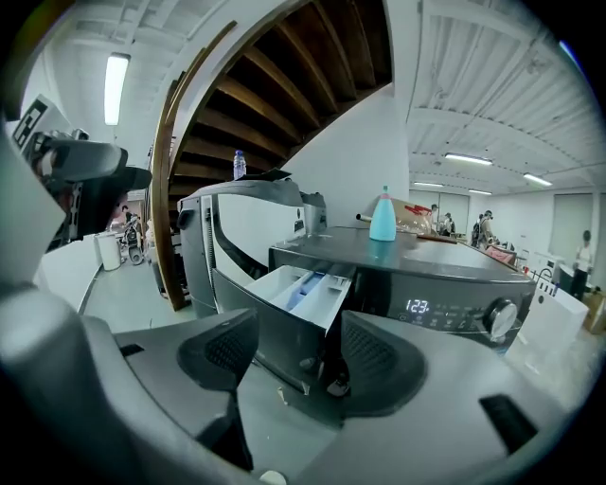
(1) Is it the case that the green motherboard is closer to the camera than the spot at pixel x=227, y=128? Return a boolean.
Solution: No green motherboard in view, so I can't say.
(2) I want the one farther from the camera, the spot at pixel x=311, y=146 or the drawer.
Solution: the spot at pixel x=311, y=146
